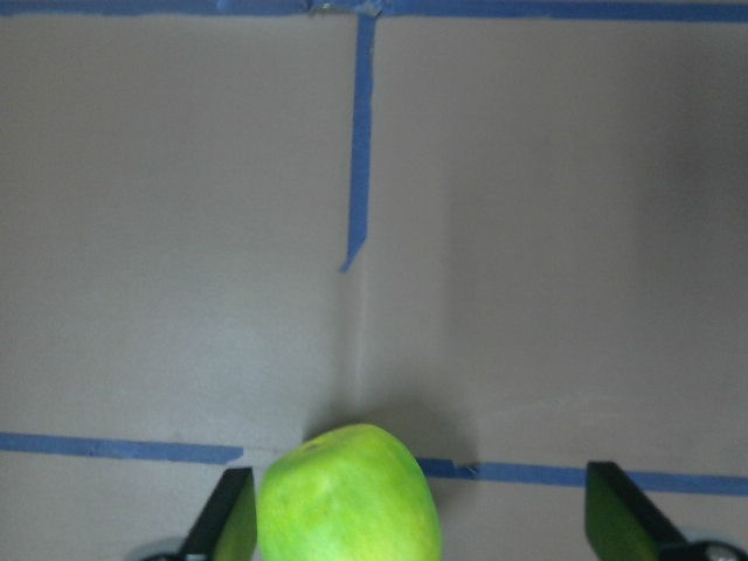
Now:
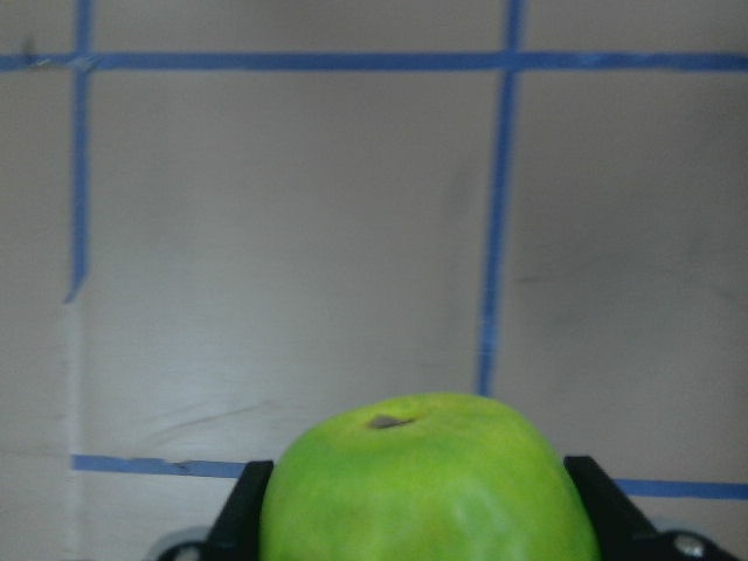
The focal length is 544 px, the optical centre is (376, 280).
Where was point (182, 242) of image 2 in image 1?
[479, 207]
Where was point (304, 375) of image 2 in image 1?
[617, 363]
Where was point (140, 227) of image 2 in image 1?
[430, 190]
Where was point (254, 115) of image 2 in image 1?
[569, 66]
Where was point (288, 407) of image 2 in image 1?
[596, 400]
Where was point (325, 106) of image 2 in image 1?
[651, 58]
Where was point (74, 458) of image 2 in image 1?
hidden
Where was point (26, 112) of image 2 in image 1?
[304, 61]
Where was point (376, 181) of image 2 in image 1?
[708, 141]
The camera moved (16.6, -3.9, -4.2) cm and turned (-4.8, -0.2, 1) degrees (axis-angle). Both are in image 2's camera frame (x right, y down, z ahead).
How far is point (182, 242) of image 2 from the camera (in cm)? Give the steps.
Match in image 1: (479, 207)
Lens distortion: small
With the camera's turn undone = (479, 207) rotated by (4.8, 0.2, -1) degrees = (481, 158)
Shift in x = 481 - 182 = 299 px
Pixels from centre = 481 - 376 = 105 px
Depth = (focal length * move right - pixels from centre * move ahead) / shift = (544 * 16.6 - 105 * (-4.2)) / 299 = (9030.4 - (-441)) / 299 = 9471.4 / 299 = 31.7 cm
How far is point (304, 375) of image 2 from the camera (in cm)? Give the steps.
Match in image 1: (617, 363)
Lens distortion: small
With the camera's turn undone = (617, 363) rotated by (4.8, 0.2, -1) degrees = (618, 313)
Shift in x = 618 - 304 = 314 px
Pixels from centre = 618 - 376 = 242 px
Depth = (focal length * move right - pixels from centre * move ahead) / shift = (544 * 16.6 - 242 * (-4.2)) / 314 = (9030.4 - (-1016.4)) / 314 = 10046.8 / 314 = 32.0 cm
